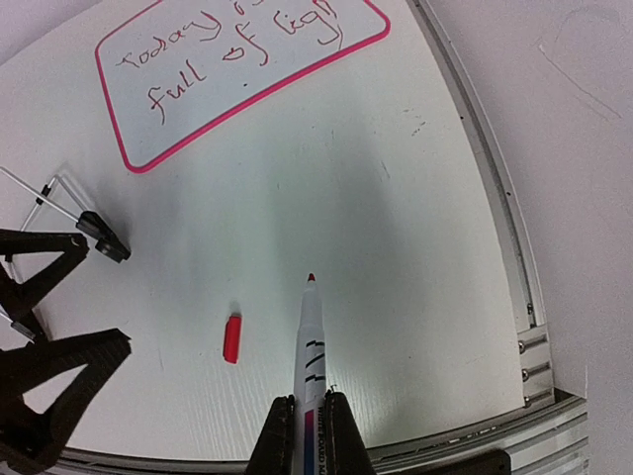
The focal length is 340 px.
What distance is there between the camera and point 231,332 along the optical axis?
28.7cm

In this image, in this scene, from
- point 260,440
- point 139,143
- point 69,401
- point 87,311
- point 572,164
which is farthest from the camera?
point 139,143

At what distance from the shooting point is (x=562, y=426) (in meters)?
0.229

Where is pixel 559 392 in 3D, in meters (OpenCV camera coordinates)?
(0.253, 0.159, 0.255)

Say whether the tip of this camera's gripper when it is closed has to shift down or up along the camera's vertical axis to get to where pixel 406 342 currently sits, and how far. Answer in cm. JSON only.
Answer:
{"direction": "down", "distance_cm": 4.1}

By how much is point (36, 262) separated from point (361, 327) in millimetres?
401

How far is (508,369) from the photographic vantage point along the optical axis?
261mm

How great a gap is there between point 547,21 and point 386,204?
0.215 meters

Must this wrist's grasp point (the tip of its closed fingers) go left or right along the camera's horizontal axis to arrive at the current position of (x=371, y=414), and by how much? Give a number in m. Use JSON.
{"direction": "right", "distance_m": 0.055}

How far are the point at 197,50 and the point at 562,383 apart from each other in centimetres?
55.1

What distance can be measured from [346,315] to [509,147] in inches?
9.05

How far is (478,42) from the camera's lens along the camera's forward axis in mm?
286

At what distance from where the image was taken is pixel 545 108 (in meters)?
0.222

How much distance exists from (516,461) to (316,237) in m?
0.293

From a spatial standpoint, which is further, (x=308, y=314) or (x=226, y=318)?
(x=226, y=318)

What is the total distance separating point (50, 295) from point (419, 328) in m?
0.413

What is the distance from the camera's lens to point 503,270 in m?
0.280

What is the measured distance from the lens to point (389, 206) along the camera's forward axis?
30.3cm

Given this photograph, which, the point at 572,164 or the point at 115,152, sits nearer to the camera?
the point at 572,164

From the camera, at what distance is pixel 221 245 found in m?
0.313

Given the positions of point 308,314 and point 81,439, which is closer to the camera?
point 308,314

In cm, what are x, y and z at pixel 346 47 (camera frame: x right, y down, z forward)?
(4.1, -20.8, 33.9)

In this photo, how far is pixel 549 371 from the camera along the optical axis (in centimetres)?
26.9

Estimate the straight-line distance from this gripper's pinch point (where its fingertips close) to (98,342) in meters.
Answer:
0.089

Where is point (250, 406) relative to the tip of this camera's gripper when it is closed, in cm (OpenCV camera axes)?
(-5.3, 10.4, 18.8)

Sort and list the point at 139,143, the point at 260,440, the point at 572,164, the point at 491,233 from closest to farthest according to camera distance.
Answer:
the point at 260,440
the point at 572,164
the point at 491,233
the point at 139,143

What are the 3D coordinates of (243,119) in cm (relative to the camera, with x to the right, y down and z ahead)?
(-6.9, -12.1, 33.8)
